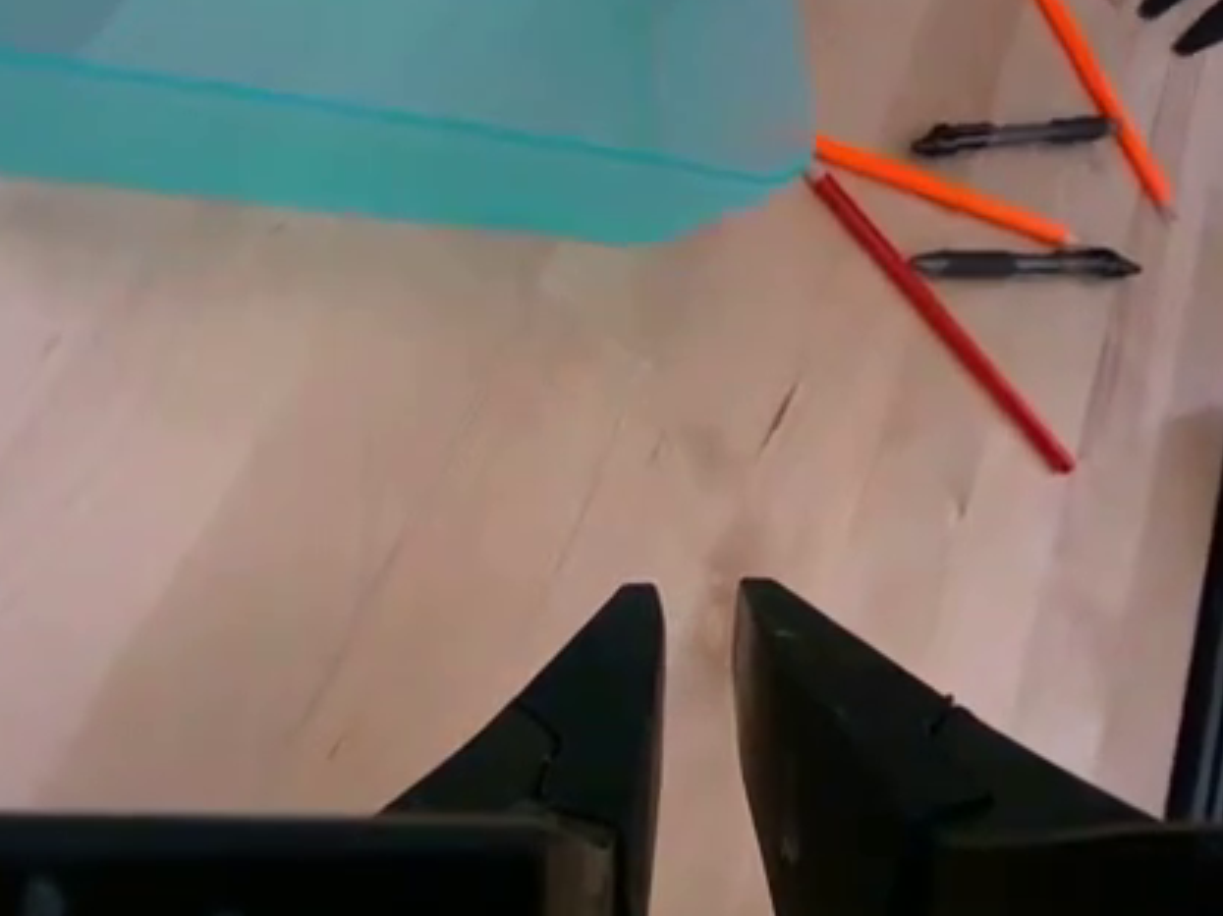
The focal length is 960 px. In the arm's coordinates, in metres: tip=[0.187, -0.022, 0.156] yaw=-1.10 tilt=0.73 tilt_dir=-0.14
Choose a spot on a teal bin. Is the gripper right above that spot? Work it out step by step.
Teal bin: at (452, 69)
Where the gripper would land: (338, 654)
Offset right in the picture ≈ 0.025 m
Offset up in the picture ≈ 0.187 m
Picture right, in the arm's axes = (cos(yaw), sin(yaw)) = (cos(-1.10), sin(-1.10)) = (0.454, -0.891)
Picture up, in the arm's axes = (-sin(yaw), cos(yaw)) = (0.891, 0.454)
Move = offset right · picture right + offset up · picture up = 0.025 · (0.454, -0.891) + 0.187 · (0.891, 0.454) = (0.178, 0.063) m
Target = tip + move = (0.187, -0.022) + (0.178, 0.063) = (0.365, 0.041) m
Length of the move = √(0.178² + 0.063²) = 0.189 m
Lined up (within 0.02 m)? 0.189 ≥ 0.02, so no
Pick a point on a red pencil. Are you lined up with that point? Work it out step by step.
Red pencil: at (870, 240)
Where the gripper would land: (338, 654)
Offset right in the picture ≈ 0.194 m
Offset up in the picture ≈ 0.159 m
Picture right, in the arm's axes = (cos(yaw), sin(yaw)) = (cos(-1.10), sin(-1.10)) = (0.454, -0.891)
Picture up, in the arm's axes = (-sin(yaw), cos(yaw)) = (0.891, 0.454)
Move = offset right · picture right + offset up · picture up = 0.194 · (0.454, -0.891) + 0.159 · (0.891, 0.454) = (0.230, -0.101) m
Target = tip + move = (0.187, -0.022) + (0.230, -0.101) = (0.417, -0.123) m
Length of the move = √(0.230² + (-0.101)²) = 0.251 m
Lined up (within 0.02 m)? 0.251 ≥ 0.02, so no
